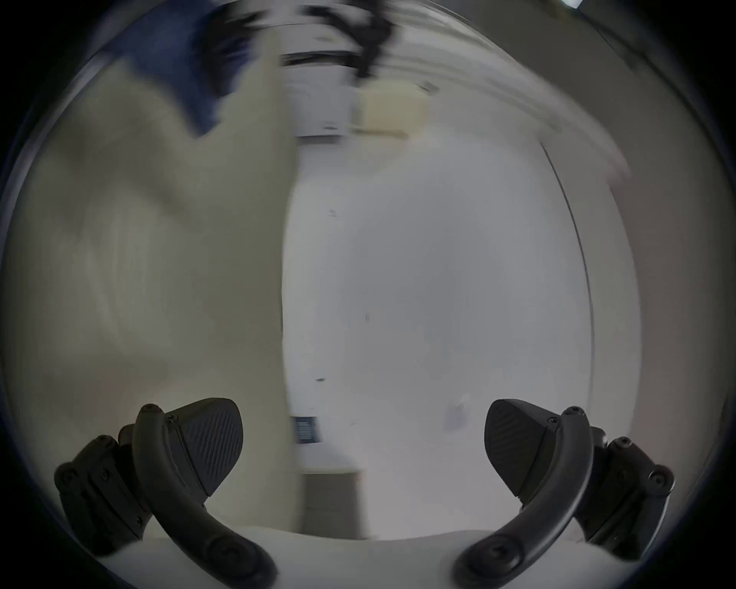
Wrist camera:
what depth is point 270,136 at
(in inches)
23.5 inches

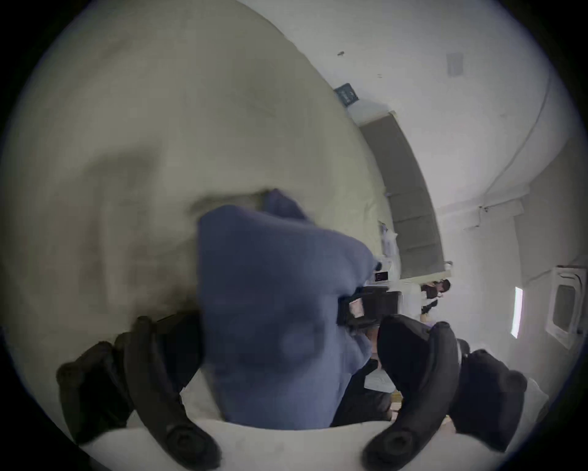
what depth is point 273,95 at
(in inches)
7.1 inches

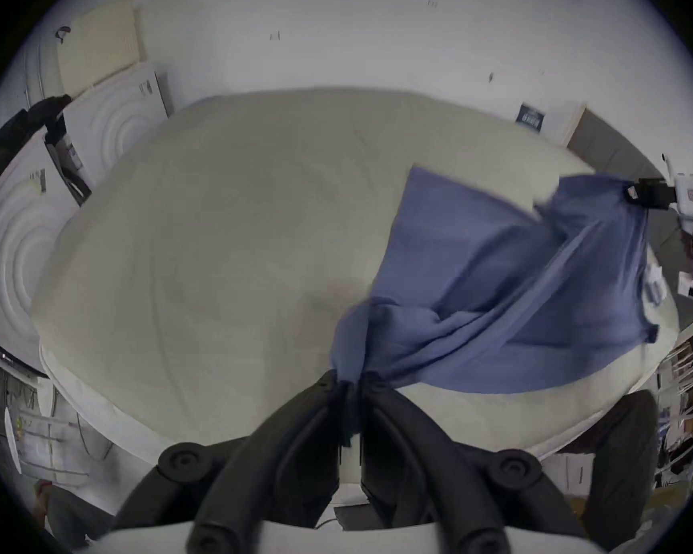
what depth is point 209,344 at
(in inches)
7.5 inches

